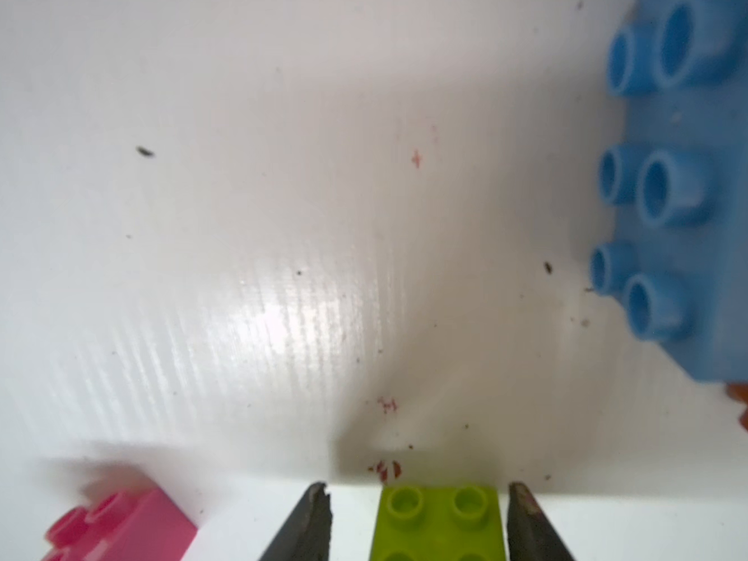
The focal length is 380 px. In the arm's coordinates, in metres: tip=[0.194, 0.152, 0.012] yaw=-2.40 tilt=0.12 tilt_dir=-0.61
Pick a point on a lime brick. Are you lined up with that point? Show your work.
Lime brick: pixel (438, 560)
Where the gripper would land: (416, 511)
Offset right in the image: about 0.005 m
Offset up in the image: about 0.007 m (as if seen from straight overhead; perspective puts the point's pixel below the landing spot)
Image right, in the arm's axes = (cos(yaw), sin(yaw)) = (cos(-2.40), sin(-2.40)) = (-0.737, -0.675)
Image up, in the arm's axes = (-sin(yaw), cos(yaw)) = (0.675, -0.737)
Move = offset right * image right + offset up * image up = 0.005 * (-0.737, -0.675) + 0.007 * (0.675, -0.737) = (0.001, -0.009) m
Goal = tip + move = (0.194, 0.152) + (0.001, -0.009) = (0.195, 0.143) m
Length of the move = sqrt(0.001^2 + (-0.009)^2) = 0.009 m
Lined up (within 0.02 m)? 0.009 < 0.02, so yes
